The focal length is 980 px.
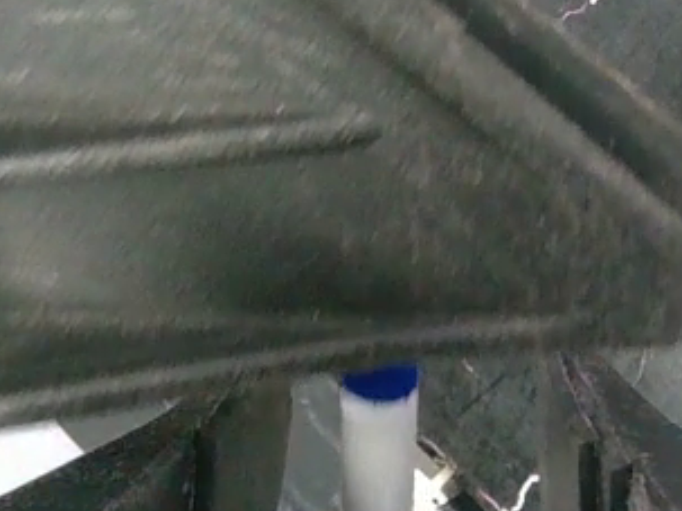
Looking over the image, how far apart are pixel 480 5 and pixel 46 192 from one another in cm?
4.6

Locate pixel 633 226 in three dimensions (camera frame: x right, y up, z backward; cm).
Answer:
(2.7, 0.3, -8.7)

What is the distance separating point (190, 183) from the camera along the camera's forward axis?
9.2cm

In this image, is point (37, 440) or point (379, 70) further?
point (37, 440)

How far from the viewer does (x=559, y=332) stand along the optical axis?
0.092 metres

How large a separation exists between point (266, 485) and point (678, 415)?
0.496 feet

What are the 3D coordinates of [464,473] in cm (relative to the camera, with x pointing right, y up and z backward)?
(4.0, -6.9, -30.5)

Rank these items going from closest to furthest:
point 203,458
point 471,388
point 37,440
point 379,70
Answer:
point 379,70, point 203,458, point 471,388, point 37,440

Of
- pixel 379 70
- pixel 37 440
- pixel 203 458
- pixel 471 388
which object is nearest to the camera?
pixel 379 70

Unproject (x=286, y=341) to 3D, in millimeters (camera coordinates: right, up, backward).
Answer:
(-5, -8, -96)

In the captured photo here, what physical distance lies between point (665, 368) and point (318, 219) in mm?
188

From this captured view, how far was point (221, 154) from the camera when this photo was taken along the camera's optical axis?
0.289ft

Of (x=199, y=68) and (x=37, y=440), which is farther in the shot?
(x=37, y=440)

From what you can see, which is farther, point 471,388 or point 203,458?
point 471,388

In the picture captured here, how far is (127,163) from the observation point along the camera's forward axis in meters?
0.088

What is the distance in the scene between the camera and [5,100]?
0.092 metres

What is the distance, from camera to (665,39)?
234 mm

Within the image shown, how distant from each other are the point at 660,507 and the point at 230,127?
5.0cm

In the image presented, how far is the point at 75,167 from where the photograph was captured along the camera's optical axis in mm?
88

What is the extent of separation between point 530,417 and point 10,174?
222 mm

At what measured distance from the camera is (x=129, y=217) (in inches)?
3.74

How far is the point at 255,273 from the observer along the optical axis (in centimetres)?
9.5

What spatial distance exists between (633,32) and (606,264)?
0.168 m
